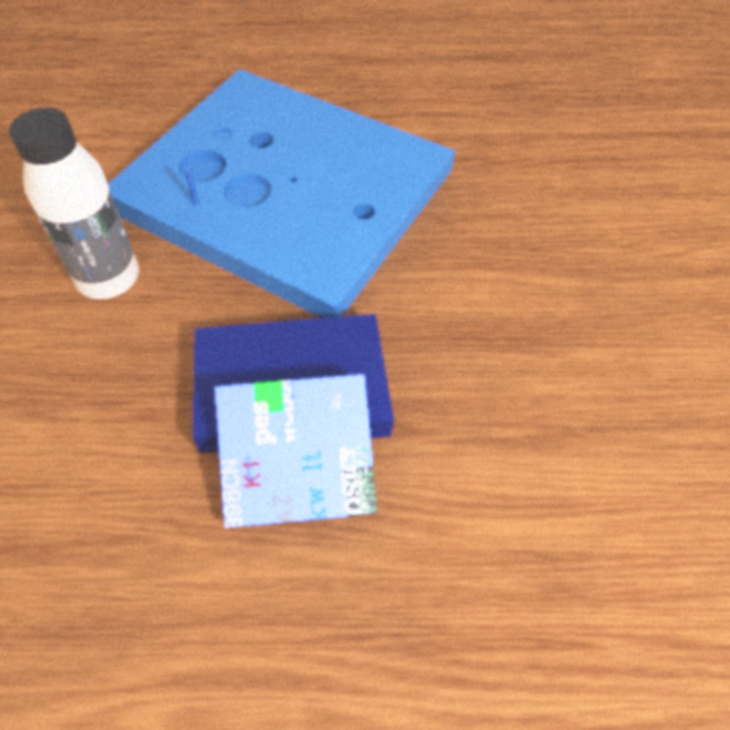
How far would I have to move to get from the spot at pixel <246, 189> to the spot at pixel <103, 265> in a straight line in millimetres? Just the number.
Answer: 118
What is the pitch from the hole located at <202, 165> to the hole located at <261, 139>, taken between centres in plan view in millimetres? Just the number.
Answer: 49
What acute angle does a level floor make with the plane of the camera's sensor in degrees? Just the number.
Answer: 32
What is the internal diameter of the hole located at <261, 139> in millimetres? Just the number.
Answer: 18
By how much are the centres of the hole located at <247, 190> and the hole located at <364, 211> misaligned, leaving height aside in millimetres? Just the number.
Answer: 82
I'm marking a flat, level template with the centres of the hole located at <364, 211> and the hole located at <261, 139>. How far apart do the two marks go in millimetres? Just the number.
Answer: 104
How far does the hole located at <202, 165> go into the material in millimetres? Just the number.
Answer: 9
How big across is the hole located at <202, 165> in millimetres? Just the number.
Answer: 34
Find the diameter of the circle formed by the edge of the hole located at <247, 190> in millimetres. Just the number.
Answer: 33
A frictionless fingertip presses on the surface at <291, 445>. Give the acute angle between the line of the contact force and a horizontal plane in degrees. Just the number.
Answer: 64
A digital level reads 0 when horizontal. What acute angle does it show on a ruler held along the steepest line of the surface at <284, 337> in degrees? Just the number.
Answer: 0
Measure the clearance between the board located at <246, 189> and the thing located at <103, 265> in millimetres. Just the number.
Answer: 23
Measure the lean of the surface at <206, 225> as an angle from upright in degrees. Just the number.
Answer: 90
